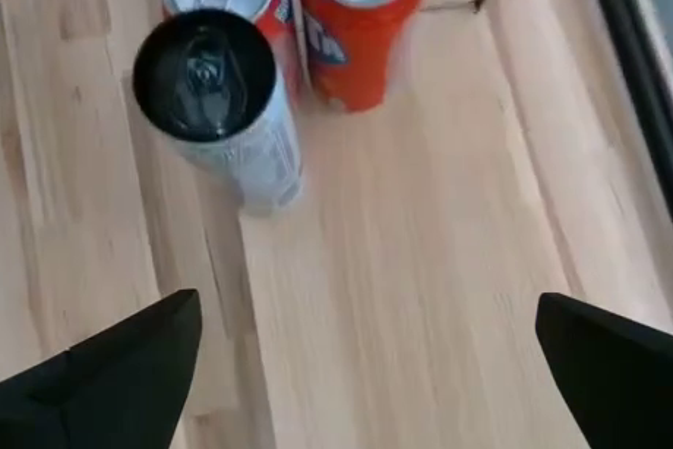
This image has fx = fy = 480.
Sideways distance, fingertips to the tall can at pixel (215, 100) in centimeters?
left: 5.7
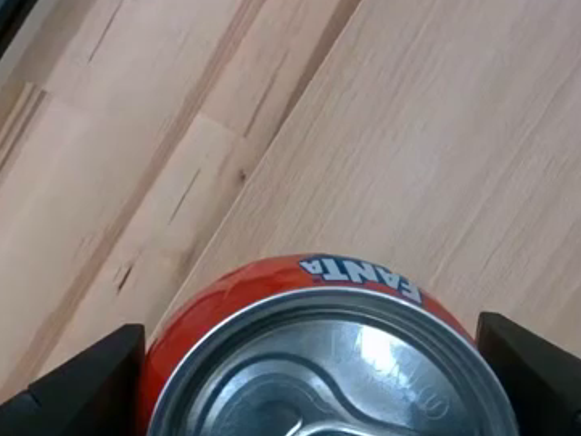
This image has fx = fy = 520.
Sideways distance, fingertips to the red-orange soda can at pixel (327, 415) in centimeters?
right: 0.4
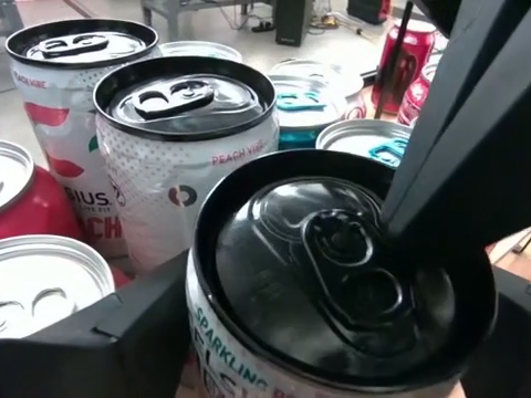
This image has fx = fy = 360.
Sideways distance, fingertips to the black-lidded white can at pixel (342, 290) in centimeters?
right: 0.4
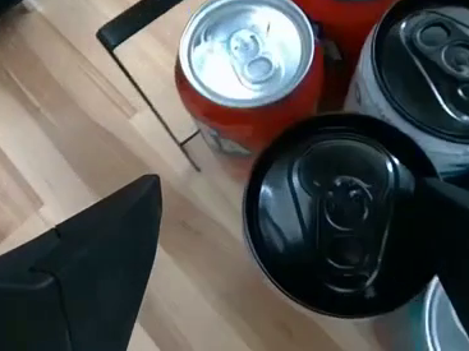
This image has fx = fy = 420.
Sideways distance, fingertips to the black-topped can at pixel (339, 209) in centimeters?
right: 1.1
